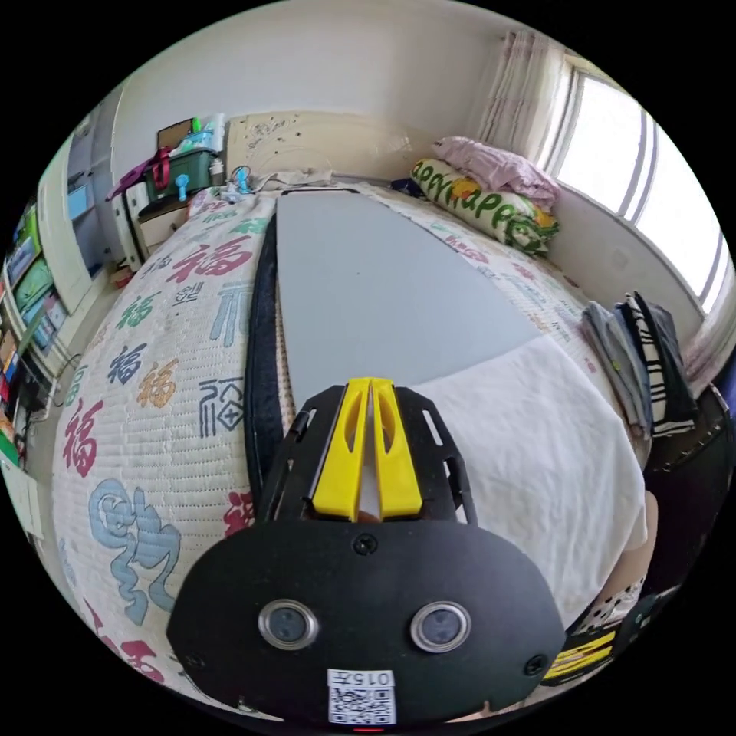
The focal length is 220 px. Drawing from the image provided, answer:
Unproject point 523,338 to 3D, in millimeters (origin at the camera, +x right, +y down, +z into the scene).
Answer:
(345, -84, 416)

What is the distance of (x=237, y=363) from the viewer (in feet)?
0.979

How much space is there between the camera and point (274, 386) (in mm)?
276

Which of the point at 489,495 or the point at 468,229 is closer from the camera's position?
the point at 489,495

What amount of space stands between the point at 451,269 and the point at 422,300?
245mm

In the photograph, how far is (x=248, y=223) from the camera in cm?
66.8

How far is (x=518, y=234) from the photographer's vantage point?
3.686 ft

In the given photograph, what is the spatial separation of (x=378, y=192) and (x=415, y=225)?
1058 mm

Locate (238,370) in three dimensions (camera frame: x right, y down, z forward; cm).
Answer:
(-20.3, -0.7, 29.2)

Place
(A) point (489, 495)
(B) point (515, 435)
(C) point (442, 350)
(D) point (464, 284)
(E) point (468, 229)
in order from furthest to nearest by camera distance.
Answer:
(E) point (468, 229), (D) point (464, 284), (C) point (442, 350), (B) point (515, 435), (A) point (489, 495)

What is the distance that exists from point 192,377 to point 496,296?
2.348ft

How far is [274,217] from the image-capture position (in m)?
0.731

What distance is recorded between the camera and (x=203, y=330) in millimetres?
324

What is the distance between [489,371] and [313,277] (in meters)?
0.396

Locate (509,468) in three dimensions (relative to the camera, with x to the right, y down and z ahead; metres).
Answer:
(0.161, 0.108, 0.208)

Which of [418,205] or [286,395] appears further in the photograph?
[418,205]

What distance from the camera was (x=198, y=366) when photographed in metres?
0.280

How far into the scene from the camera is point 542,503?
18.5 cm

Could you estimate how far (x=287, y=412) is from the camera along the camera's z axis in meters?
0.258

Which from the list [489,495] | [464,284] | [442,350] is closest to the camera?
[489,495]

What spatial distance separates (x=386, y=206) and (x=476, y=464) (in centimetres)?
131.0

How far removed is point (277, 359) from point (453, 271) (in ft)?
1.761

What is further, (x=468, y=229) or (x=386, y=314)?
(x=468, y=229)
